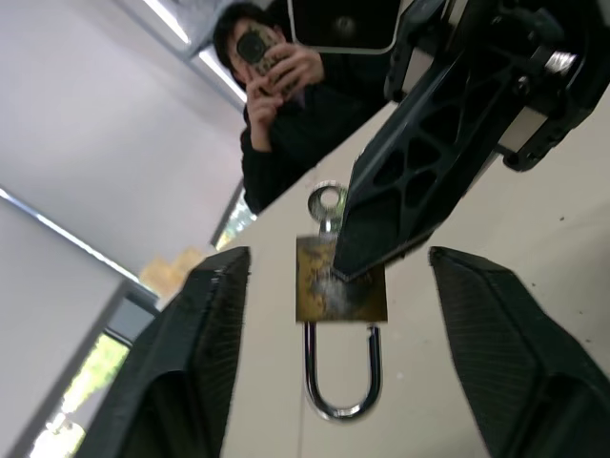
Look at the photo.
Between the brass padlock @ (339, 283) and the spot at (56, 368), the one that lies farther from the camera is the spot at (56, 368).
Between the phone @ (277, 86) and the spot at (558, 246), the one more in the foreground is the spot at (558, 246).
The distance from the camera to the spot at (20, 152) comes out to 88 cm.
The spot at (73, 365) sits 71 cm from the camera.
Looking through the camera, the spot at (413, 34) is about 12 cm away.
The camera is separated from the spot at (451, 15) by 11 cm.
Going straight from the brass padlock @ (339, 283) to the spot at (481, 156) covers 5 cm.
